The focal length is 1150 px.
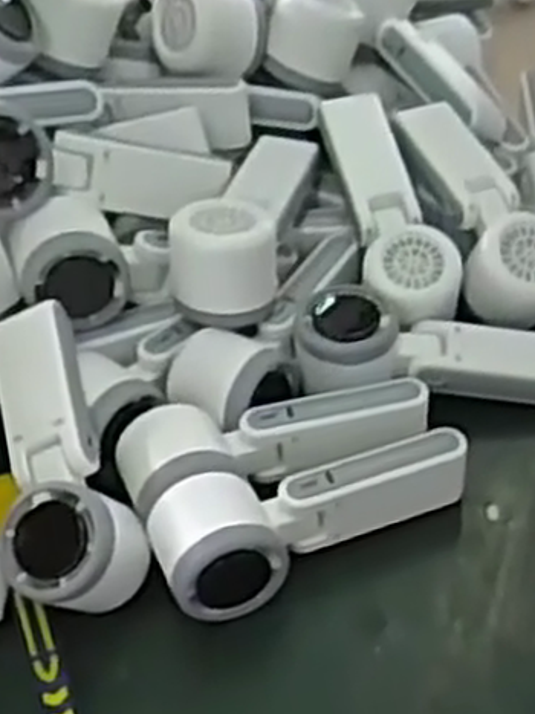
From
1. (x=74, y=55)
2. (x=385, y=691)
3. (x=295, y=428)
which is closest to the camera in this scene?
(x=385, y=691)

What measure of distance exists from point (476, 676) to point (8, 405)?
273 mm

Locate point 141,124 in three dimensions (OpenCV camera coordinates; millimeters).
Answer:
(-74, -138, 742)

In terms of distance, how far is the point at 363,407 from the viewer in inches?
24.74

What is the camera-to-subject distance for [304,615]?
57.5cm

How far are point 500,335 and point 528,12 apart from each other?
1.530ft

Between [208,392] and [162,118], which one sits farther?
[162,118]

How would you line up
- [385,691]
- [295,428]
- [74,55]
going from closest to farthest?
[385,691]
[295,428]
[74,55]

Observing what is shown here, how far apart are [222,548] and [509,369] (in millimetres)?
209

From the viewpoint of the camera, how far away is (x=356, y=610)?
568 millimetres

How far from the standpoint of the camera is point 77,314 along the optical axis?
662mm

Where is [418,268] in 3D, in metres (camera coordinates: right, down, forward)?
(0.087, -0.050, 0.672)

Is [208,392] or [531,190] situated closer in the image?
[208,392]

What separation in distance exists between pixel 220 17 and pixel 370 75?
0.393 ft

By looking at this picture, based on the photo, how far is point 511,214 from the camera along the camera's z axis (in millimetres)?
690

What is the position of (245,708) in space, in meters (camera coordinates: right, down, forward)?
(-0.012, 0.168, 0.538)

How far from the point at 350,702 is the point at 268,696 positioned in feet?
0.136

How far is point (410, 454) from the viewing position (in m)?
0.601

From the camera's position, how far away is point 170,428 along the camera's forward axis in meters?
0.598

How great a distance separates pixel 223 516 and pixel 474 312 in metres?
0.227

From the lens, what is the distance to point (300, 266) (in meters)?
0.712

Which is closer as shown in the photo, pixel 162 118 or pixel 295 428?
pixel 295 428

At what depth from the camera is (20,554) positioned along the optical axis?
55.2cm
